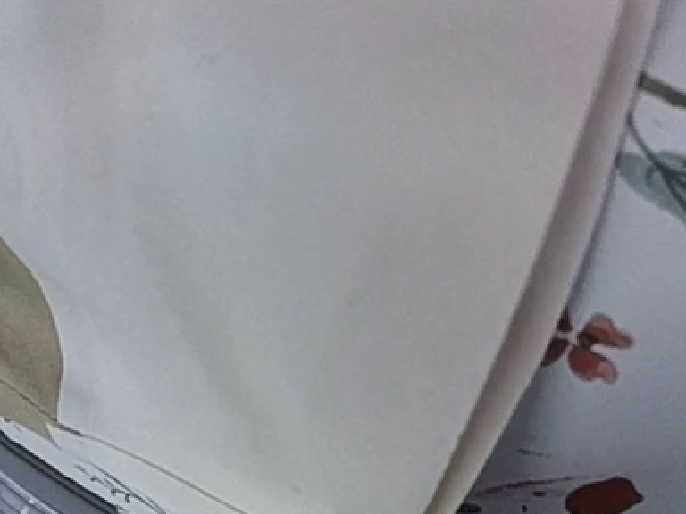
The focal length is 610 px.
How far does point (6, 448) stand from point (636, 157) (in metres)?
0.251

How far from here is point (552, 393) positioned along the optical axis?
0.063 m

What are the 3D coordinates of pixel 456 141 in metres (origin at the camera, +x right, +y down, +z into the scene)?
(0.010, -0.010, 0.053)

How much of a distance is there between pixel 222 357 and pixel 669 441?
61 millimetres

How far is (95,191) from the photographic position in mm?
83

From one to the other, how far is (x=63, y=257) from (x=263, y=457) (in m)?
0.048

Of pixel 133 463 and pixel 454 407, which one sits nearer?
pixel 454 407

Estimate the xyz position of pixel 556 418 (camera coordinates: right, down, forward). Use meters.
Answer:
(0.024, 0.018, 0.064)

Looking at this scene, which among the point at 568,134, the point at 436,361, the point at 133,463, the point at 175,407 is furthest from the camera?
the point at 133,463

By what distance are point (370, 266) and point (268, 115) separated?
0.063ft

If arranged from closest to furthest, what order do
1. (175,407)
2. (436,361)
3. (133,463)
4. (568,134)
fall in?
(568,134), (436,361), (175,407), (133,463)

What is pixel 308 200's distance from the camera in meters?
0.065

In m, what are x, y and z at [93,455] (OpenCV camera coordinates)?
(-0.064, 0.050, 0.141)

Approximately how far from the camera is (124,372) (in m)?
0.107

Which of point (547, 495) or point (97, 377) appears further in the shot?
point (97, 377)

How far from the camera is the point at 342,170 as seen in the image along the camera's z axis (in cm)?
6.0

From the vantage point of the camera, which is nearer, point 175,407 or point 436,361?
point 436,361

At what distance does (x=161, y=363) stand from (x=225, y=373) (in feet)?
0.049

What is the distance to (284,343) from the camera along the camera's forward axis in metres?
0.079

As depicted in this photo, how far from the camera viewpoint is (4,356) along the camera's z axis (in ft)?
0.446

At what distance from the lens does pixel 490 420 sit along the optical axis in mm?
69

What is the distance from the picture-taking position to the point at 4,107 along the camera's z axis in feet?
0.284
